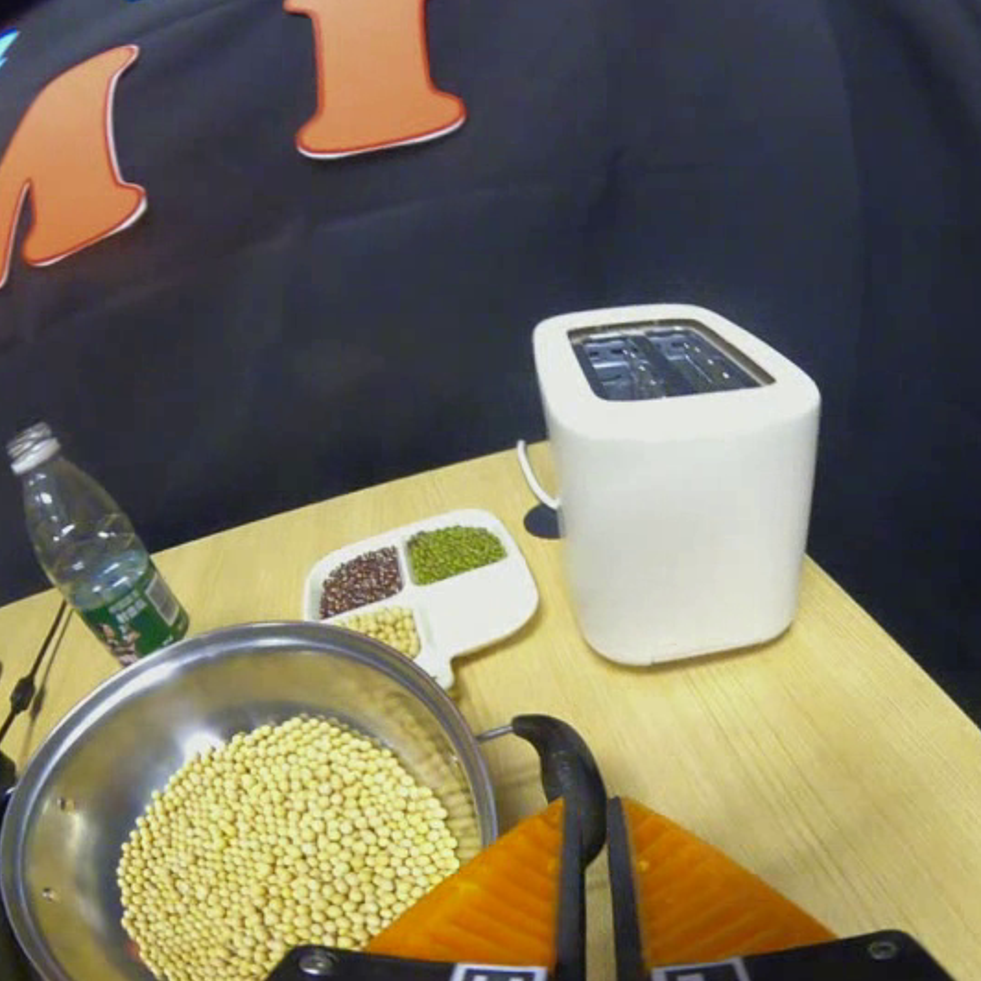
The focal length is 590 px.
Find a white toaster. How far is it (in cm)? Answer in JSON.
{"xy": [679, 402], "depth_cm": 23.1}
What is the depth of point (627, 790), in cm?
24.8
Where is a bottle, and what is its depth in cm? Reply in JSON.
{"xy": [82, 531], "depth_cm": 22.7}
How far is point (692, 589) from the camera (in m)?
0.269
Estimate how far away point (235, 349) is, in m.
0.486
